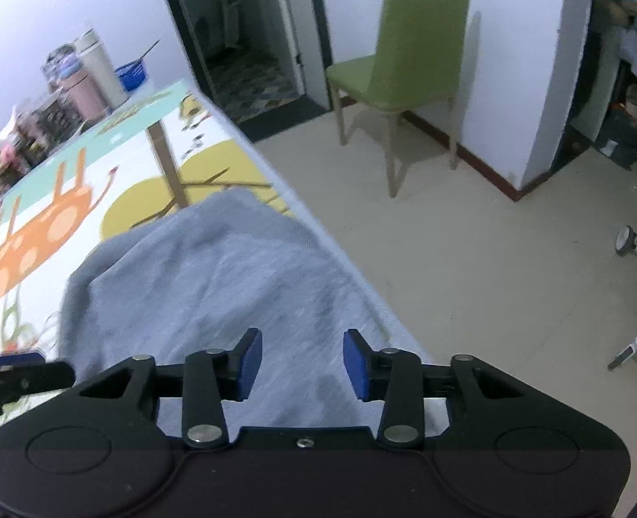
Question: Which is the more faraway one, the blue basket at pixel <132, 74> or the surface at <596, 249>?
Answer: surface at <596, 249>

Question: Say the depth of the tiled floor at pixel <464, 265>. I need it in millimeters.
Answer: 1119

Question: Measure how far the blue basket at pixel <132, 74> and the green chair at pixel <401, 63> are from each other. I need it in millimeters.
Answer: 816

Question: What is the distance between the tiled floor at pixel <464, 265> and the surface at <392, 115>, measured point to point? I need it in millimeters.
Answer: 608

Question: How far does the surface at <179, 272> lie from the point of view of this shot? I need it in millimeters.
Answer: 258

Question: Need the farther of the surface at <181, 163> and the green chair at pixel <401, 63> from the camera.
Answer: green chair at pixel <401, 63>

